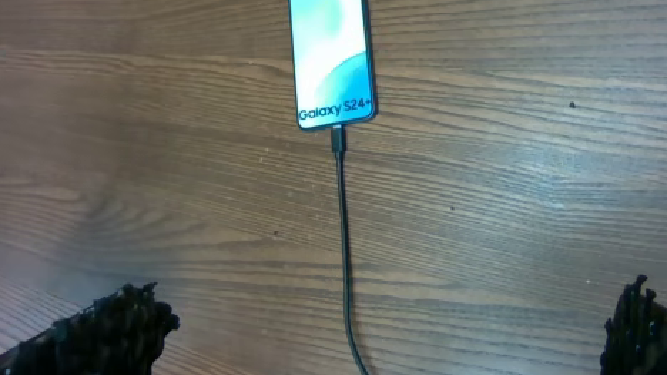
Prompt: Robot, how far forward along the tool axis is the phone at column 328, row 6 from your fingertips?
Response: About 35.1 cm, forward only.

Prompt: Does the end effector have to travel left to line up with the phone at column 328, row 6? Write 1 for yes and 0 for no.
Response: 1

